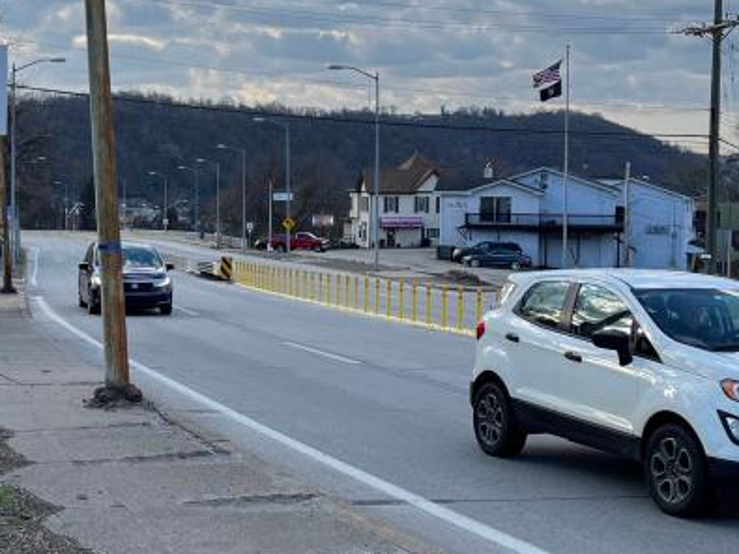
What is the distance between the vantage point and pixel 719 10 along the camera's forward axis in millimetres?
43126

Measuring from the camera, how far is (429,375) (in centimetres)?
2102

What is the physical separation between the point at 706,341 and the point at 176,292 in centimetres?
3846

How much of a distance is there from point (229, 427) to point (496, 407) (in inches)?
130

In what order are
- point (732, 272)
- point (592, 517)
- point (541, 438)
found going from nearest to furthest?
point (592, 517), point (541, 438), point (732, 272)

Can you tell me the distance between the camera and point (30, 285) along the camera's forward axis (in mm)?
53625

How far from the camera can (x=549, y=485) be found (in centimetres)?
1187

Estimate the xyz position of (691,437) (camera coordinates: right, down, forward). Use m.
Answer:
(2.21, 1.11, 10.48)

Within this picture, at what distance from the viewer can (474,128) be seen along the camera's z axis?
232 ft

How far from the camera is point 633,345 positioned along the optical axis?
11264 millimetres

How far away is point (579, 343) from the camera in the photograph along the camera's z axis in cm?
1202

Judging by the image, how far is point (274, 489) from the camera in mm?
10920

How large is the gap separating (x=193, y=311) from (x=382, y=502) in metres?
26.6

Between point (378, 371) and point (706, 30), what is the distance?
24.7 m

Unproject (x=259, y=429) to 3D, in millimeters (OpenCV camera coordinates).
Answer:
(-1143, 1576, 15118)

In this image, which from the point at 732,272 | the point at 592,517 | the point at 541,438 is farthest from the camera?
the point at 732,272

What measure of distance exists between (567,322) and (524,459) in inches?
60.5

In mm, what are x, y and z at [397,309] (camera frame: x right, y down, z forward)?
(716, 872, 39307)

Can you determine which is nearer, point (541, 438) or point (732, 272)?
point (541, 438)

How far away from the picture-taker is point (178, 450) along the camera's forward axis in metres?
12.9

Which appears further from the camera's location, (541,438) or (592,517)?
(541,438)

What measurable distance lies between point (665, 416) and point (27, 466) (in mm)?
5131
